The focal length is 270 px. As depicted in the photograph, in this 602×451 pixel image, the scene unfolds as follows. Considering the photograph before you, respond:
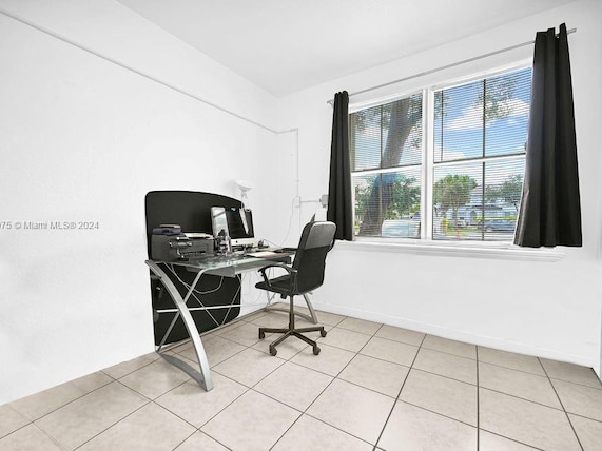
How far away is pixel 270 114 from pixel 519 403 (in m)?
3.71

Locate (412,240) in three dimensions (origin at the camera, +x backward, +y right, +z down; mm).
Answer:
(-2889, 1190, 163)

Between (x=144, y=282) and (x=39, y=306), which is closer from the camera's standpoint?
(x=39, y=306)

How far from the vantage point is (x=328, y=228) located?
7.88 feet

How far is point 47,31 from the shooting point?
1758 millimetres

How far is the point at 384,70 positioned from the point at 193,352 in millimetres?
3424

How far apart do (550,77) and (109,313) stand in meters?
3.83

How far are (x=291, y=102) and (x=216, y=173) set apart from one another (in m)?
1.52

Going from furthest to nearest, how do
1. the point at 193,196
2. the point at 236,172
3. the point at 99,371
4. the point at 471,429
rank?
the point at 236,172 > the point at 193,196 > the point at 99,371 > the point at 471,429

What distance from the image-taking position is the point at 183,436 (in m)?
1.43

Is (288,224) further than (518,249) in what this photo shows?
Yes

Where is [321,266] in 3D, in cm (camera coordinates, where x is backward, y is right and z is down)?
(-252, 19, 38)

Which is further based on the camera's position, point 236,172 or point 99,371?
point 236,172

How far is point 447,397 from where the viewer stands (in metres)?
1.76

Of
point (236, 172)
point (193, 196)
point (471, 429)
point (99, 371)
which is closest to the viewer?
point (471, 429)

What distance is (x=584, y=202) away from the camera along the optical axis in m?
2.09

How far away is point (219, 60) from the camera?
9.53ft

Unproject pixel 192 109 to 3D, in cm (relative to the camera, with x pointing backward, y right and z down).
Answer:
(-266, -107, -115)

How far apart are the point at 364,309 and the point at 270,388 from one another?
1.58 meters

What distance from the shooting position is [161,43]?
7.85 feet

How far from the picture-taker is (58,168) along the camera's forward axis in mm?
1834

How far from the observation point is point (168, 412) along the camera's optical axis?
162cm

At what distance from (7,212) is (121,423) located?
1.45 m
